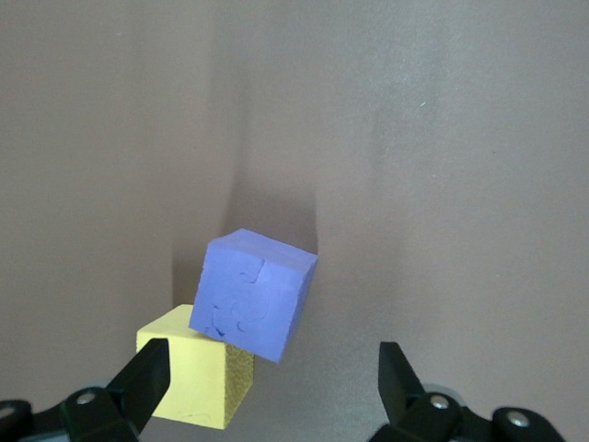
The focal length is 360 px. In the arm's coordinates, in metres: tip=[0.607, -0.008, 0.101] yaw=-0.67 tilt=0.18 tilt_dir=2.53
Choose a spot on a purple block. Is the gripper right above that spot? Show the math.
Purple block: at (256, 276)
Spot straight below the gripper: (296, 318)
Error right in the image ≈ -0.023 m
Error up in the image ≈ 0.026 m
Image right, in the arm's axes = (cos(yaw), sin(yaw)) = (cos(-0.67), sin(-0.67)) = (0.784, -0.621)
Image up, in the arm's axes = (-sin(yaw), cos(yaw)) = (0.621, 0.784)
Move = error right × image right + error up × image up = -0.023 × (0.784, -0.621) + 0.026 × (0.621, 0.784) = (-0.002, 0.035) m
New position = tip + move = (0.607, -0.008) + (-0.002, 0.035) = (0.605, 0.027) m
Length of the move = √((-0.002)² + 0.035²) = 0.035 m
Lined up (within 0.02 m)? 0.035 ≥ 0.02, so no
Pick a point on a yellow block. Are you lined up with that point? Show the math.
Yellow block: at (212, 372)
Spot straight below the gripper: (296, 318)
Error right in the image ≈ -0.054 m
Error up in the image ≈ -0.036 m
Image right, in the arm's axes = (cos(yaw), sin(yaw)) = (cos(-0.67), sin(-0.67)) = (0.784, -0.621)
Image up, in the arm's axes = (-sin(yaw), cos(yaw)) = (0.621, 0.784)
Move = error right × image right + error up × image up = -0.054 × (0.784, -0.621) + (-0.036) × (0.621, 0.784) = (-0.065, 0.005) m
New position = tip + move = (0.607, -0.008) + (-0.065, 0.005) = (0.542, -0.003) m
Length of the move = √((-0.065)² + 0.005²) = 0.065 m
Lined up (within 0.02 m)? 0.065 ≥ 0.02, so no
